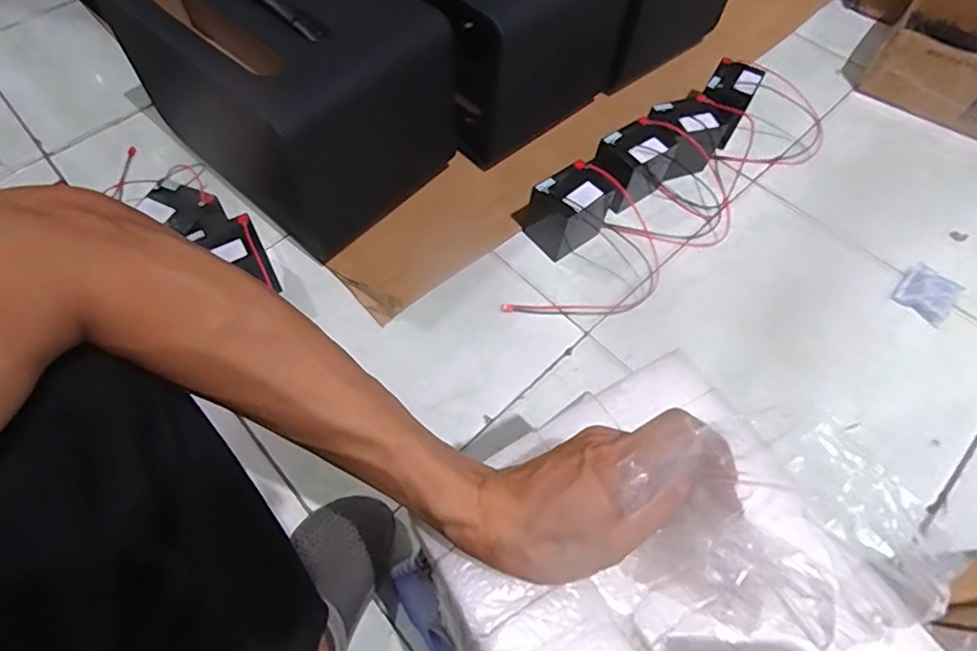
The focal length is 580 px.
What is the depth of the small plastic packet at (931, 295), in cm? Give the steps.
Opposite edges: (903, 274), (954, 306)
Real size ≈ 8.2 cm
Size in pixels = √((954 - 903)² + (306 - 274)²) = 60 px
Depth = focal length × real size / size in pixels = 580 × 8.2 / 60 = 79.3 cm
